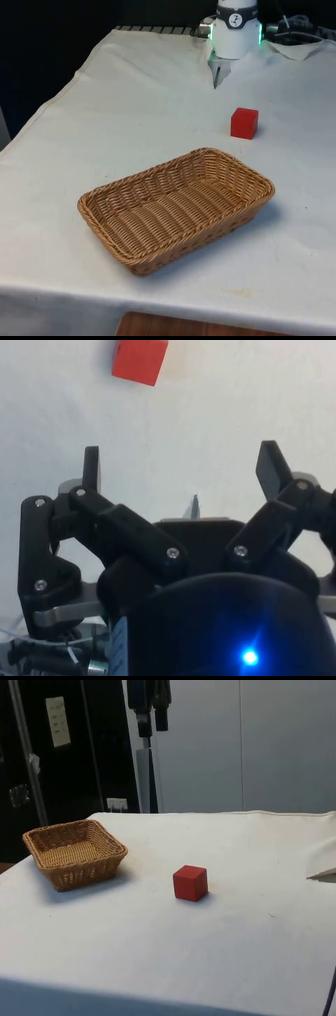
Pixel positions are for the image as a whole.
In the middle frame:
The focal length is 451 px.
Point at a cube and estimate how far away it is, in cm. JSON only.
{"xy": [139, 355], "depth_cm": 47.2}
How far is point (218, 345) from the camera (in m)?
0.52
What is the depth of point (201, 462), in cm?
61.7
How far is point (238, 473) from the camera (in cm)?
62.7
